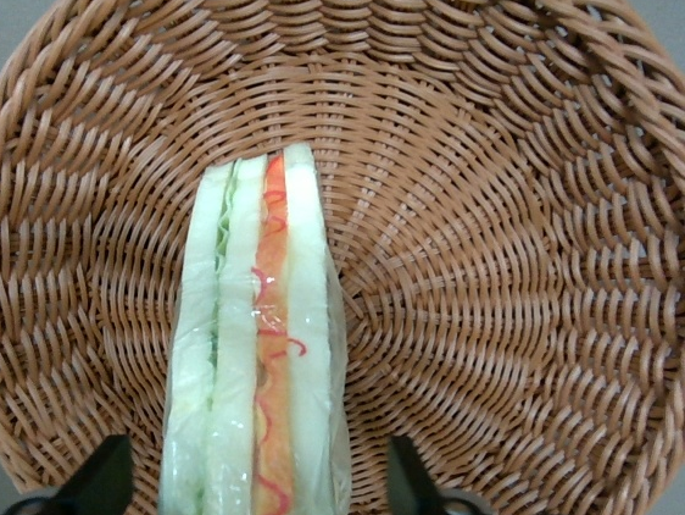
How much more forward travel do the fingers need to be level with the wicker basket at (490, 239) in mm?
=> Around 53 mm to go.
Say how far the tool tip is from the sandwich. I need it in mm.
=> I'd put it at 38 mm.
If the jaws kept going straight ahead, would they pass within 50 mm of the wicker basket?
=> No
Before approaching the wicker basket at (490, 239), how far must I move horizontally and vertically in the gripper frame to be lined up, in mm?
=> Go 96 mm to the right and 69 mm up.
